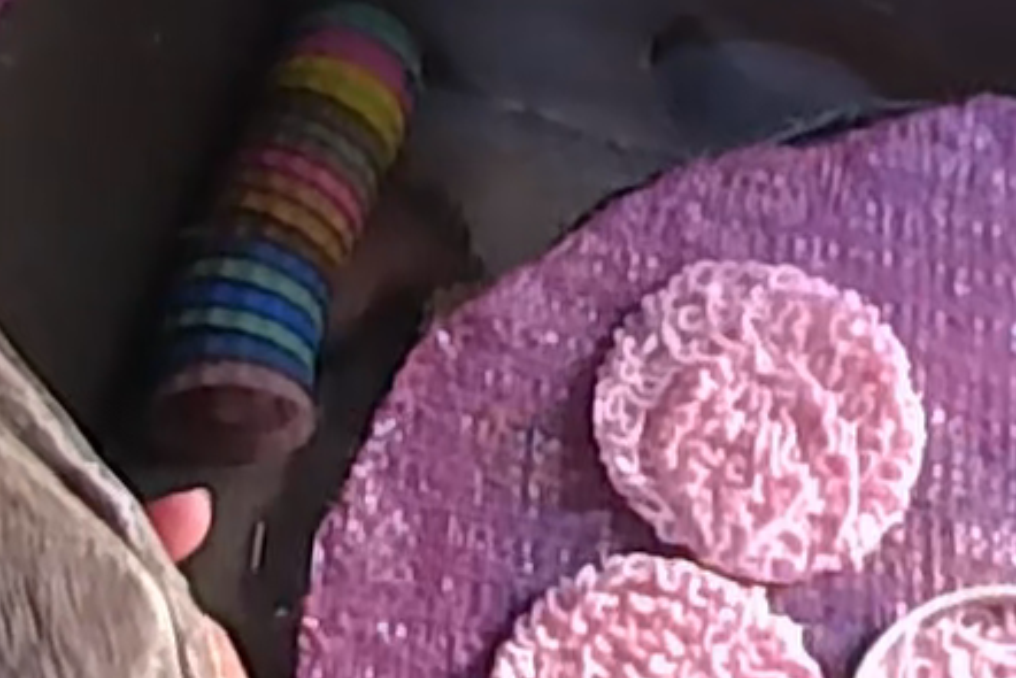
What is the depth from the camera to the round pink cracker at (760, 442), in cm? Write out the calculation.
Edges: (591, 423), (926, 423)
True size across the line of sight ~ 8.4 cm
Size in pixels = 926 - 591 = 335 px
Focal length ~ 1620 px
Depth = focal length * true size / size in pixels = 1620 * 8.4 / 335 = 40.6 cm
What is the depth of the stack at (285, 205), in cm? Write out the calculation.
Edges: (352, 3), (208, 465)
True size across the line of sight ~ 19.4 cm
Size in pixels = sqrt((352 - 208)**2 + (465 - 3)**2) = 484 px
Depth = focal length * true size / size in pixels = 1620 * 19.4 / 484 = 64.9 cm
